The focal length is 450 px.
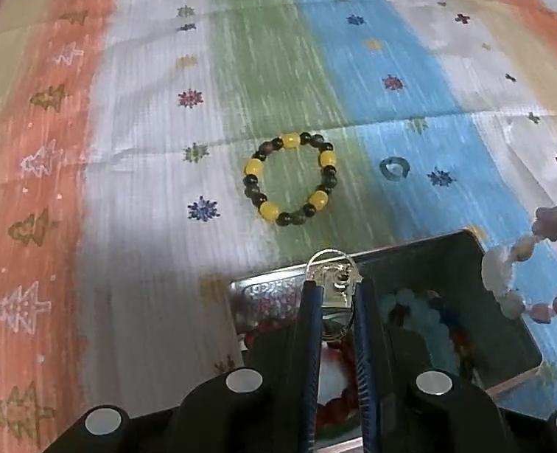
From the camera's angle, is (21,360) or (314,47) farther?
(314,47)

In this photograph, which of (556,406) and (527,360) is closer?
(527,360)

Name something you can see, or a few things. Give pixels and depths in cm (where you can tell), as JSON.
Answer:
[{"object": "striped bedspread", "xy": [34, 142], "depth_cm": 34.6}, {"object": "small ring", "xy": [393, 167]}, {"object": "tray", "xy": [476, 293]}, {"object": "yellow-and-dark bracelet", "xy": [291, 178]}, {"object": "pale bead bracelet", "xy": [531, 271]}]

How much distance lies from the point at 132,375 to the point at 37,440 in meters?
0.073

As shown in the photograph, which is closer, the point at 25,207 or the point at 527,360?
the point at 527,360

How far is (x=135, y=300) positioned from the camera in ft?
0.900

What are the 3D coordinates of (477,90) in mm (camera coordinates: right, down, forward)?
(201, -138, 415)

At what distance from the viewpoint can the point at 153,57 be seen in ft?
1.359

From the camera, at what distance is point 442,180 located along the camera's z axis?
1.140 ft

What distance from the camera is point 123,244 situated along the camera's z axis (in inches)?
11.69

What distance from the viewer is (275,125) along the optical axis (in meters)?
0.373

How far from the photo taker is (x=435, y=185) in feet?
1.132

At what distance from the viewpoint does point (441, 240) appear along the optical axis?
0.239m

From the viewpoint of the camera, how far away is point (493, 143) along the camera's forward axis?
1.235 ft

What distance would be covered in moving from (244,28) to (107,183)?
237 millimetres

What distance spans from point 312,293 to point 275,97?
303mm

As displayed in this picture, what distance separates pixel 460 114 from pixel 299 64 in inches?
6.41

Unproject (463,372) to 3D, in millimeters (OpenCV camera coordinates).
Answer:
(112, 93, 255)
